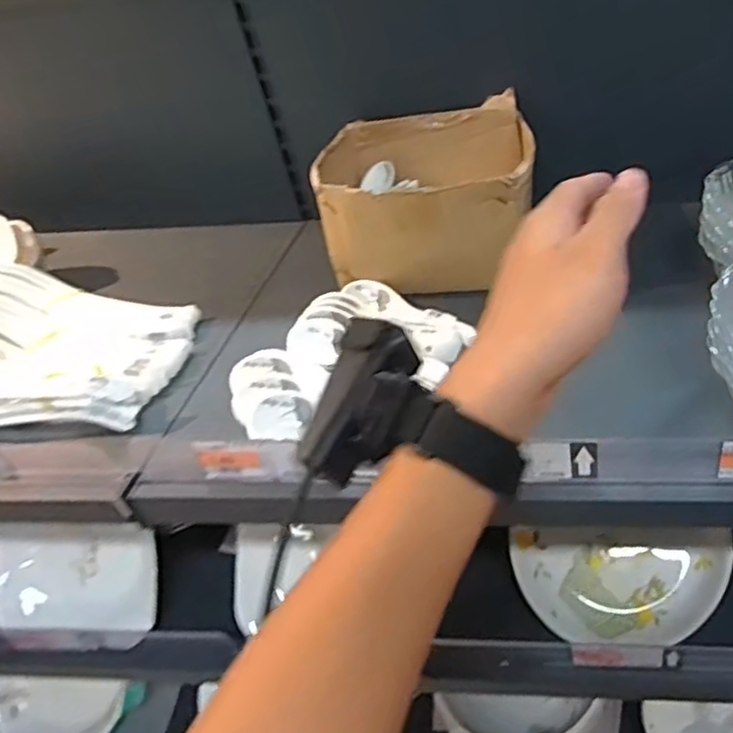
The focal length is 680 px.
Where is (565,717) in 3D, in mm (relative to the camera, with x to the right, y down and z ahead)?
(229, 389, 749)

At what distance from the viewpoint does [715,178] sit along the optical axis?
1.679ft

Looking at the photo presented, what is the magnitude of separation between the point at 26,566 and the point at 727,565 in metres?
0.676

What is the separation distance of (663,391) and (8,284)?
59.5cm

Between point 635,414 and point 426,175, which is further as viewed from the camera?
point 426,175

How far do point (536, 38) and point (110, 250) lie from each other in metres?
0.542

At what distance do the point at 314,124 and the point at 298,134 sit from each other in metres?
0.021

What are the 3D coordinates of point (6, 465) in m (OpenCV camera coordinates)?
(-0.240, 0.066, 0.552)

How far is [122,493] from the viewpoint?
53.1cm

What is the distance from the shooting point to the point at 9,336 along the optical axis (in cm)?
66.8

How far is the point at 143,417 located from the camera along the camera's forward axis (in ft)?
1.936

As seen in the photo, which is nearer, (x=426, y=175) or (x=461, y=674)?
(x=461, y=674)

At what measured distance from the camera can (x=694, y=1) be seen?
2.069 feet

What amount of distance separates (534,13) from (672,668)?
2.220 feet

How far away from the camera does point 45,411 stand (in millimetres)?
581

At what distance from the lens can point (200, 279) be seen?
2.467 feet

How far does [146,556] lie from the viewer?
0.727 m

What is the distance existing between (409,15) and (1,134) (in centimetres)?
64.0

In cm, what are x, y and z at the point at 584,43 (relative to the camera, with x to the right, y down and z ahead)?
(25.1, -36.9, 71.6)

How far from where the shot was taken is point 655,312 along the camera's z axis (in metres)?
0.526

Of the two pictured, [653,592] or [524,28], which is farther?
[524,28]

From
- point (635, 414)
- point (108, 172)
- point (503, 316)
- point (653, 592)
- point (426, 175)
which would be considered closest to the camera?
point (503, 316)

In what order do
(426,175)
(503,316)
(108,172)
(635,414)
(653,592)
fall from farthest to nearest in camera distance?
1. (108,172)
2. (426,175)
3. (653,592)
4. (635,414)
5. (503,316)
